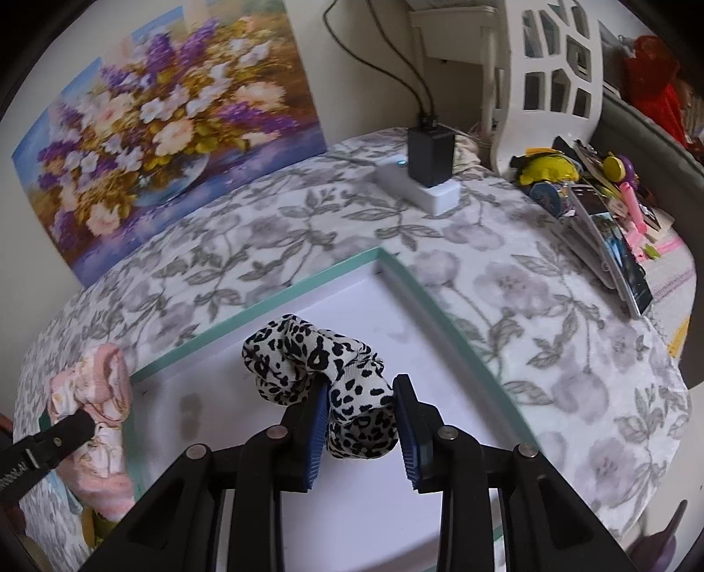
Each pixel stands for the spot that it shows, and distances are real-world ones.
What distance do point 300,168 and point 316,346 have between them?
1.331ft

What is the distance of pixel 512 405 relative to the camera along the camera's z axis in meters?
0.14

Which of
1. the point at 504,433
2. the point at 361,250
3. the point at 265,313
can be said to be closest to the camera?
the point at 504,433

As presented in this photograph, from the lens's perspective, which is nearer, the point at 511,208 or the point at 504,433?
the point at 504,433

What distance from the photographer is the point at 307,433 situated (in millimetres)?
75

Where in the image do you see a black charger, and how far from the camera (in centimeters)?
(430, 154), 24.3 centimeters

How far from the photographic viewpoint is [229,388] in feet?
0.68

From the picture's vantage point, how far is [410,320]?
219 millimetres

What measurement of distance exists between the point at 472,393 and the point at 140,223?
0.56 m

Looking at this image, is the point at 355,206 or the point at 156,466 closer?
the point at 156,466

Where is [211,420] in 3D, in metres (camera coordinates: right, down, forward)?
(-0.122, 0.093, 0.191)

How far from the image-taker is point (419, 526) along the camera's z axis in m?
0.13

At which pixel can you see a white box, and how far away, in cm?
(433, 193), 27.7 cm

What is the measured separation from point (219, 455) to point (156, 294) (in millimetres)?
328

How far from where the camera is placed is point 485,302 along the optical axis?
22.1 centimetres

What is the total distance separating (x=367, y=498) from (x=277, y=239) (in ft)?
0.93

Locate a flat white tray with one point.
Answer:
(307,317)

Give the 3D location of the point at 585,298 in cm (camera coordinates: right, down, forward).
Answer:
(23.4, -1.2, 20.4)

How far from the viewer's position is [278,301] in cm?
22.2

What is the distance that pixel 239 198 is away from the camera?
390mm
